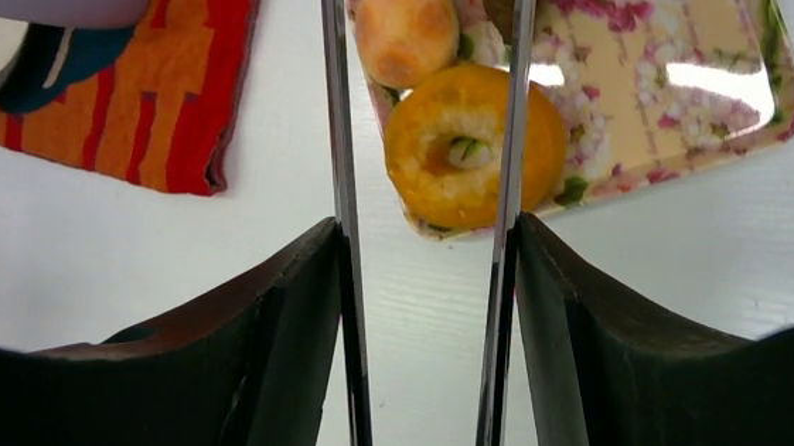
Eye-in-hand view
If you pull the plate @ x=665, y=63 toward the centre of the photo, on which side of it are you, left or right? Left
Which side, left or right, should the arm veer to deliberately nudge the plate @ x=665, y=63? Right
